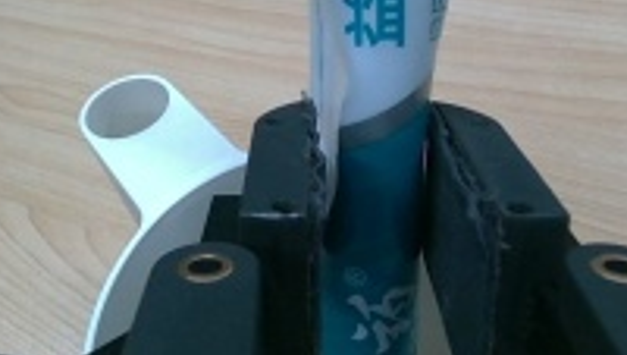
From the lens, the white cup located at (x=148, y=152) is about 15 cm away.
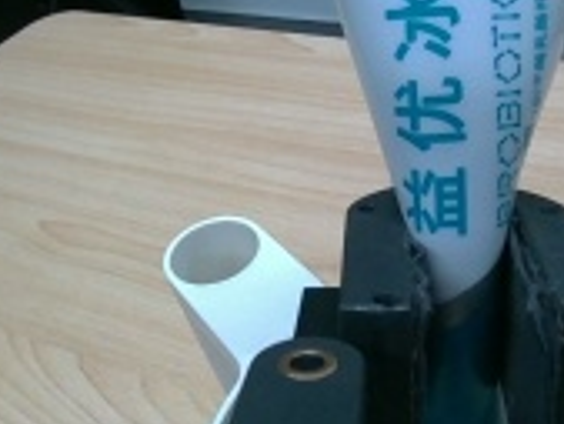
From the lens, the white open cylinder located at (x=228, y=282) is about 16 cm away.
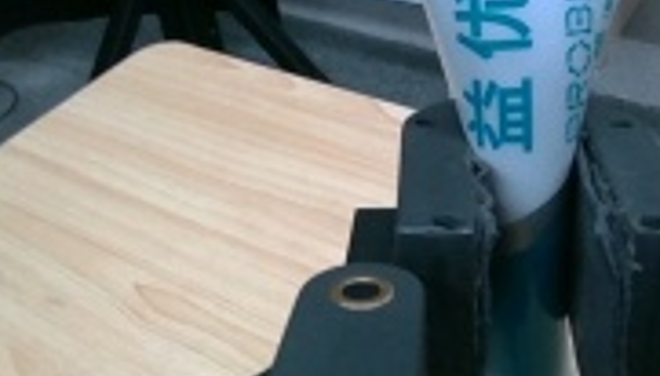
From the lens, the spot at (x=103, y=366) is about 38 cm away.
